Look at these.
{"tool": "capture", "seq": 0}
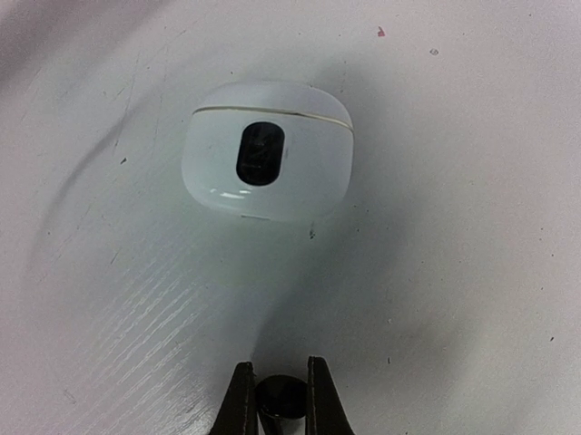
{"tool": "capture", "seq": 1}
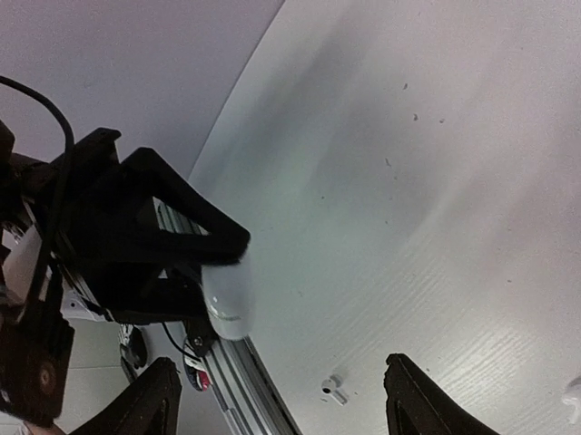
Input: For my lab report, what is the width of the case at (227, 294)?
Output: 0.8 inches
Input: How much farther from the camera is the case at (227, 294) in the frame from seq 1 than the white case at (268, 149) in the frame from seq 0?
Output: 1.5 inches
